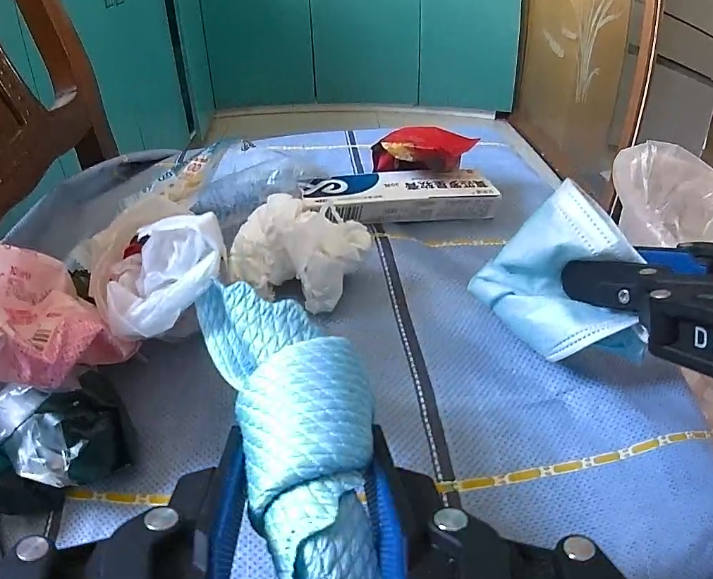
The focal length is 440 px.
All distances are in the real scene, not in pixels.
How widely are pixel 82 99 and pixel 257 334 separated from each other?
34.6cm

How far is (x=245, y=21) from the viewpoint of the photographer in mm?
1431

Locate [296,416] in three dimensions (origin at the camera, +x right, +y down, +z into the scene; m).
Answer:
(-0.014, 0.029, 0.097)

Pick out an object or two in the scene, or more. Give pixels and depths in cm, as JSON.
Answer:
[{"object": "blue-covered table", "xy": [519, 414], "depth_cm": 17.6}, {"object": "twisted teal cloth", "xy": [300, 400], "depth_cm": 10.1}, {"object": "mask", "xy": [547, 273], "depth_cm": 17.1}]

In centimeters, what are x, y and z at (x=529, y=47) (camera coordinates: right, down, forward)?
(73.1, -99.7, 148.0)

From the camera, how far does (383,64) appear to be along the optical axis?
1.59 meters

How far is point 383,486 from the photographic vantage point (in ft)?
0.29

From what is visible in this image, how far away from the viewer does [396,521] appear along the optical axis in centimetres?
7.5

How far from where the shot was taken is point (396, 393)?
18.6cm

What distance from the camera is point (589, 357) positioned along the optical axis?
197 millimetres

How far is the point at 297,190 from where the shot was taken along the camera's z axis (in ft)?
0.88

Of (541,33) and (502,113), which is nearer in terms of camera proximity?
(541,33)

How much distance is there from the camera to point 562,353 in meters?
0.16

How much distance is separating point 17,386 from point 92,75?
1.120 ft

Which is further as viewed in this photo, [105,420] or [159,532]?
[105,420]

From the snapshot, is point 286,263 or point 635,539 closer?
point 635,539

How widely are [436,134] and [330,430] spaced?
25.5 centimetres

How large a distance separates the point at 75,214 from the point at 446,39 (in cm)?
166.5
